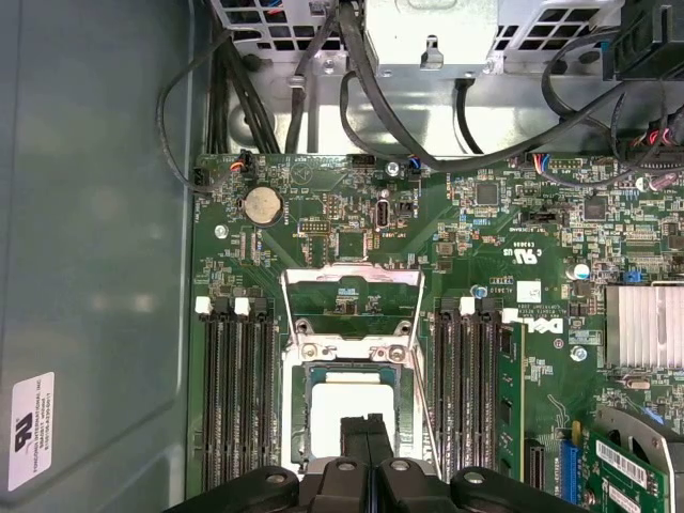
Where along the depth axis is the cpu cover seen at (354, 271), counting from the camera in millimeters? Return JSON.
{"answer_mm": 227}
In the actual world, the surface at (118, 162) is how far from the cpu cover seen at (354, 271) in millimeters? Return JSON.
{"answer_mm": 122}
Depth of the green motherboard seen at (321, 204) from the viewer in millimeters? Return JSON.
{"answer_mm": 235}
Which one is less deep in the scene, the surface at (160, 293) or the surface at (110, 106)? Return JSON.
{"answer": "surface at (110, 106)"}
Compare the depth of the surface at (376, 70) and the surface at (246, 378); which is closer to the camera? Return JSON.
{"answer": "surface at (376, 70)"}
